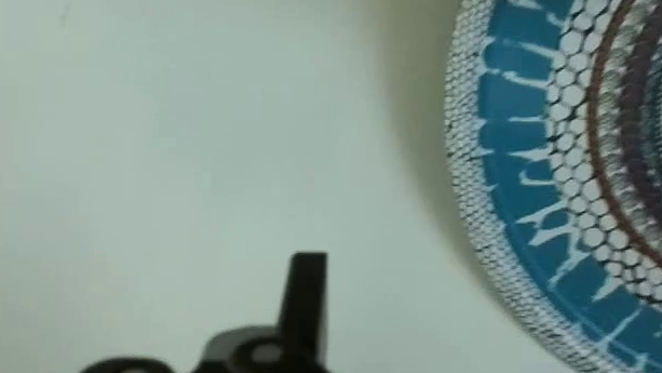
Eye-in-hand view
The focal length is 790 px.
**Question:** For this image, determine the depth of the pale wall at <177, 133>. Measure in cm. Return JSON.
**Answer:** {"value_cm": 55.8}

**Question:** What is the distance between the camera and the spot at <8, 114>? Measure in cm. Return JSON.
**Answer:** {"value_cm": 57.1}

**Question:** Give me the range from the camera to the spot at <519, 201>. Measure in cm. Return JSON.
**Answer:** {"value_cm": 50.1}

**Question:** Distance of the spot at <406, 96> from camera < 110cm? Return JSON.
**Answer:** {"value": true}

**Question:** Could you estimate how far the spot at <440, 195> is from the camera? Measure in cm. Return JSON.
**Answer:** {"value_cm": 53.8}

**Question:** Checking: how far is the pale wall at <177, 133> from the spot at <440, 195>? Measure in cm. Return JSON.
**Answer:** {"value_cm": 18.8}

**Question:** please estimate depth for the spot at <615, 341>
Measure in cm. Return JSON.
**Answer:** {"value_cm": 51.2}

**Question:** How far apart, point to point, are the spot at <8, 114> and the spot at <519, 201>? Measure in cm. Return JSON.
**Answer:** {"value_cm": 36.2}

